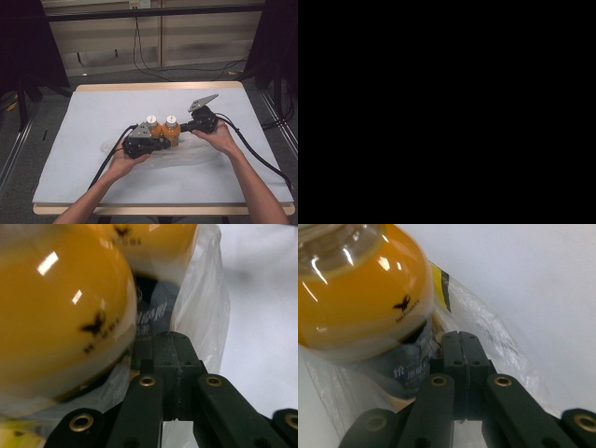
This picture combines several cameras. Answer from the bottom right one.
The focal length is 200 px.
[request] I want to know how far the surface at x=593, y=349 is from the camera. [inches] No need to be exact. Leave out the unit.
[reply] 7
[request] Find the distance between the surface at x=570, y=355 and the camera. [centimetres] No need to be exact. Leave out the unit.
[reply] 18
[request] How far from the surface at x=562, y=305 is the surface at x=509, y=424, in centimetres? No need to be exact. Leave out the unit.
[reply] 19
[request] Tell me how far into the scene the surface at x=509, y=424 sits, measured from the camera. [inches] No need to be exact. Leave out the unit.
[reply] 2
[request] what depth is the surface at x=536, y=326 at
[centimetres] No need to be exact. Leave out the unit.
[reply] 20
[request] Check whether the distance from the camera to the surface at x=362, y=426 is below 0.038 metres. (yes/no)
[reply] no
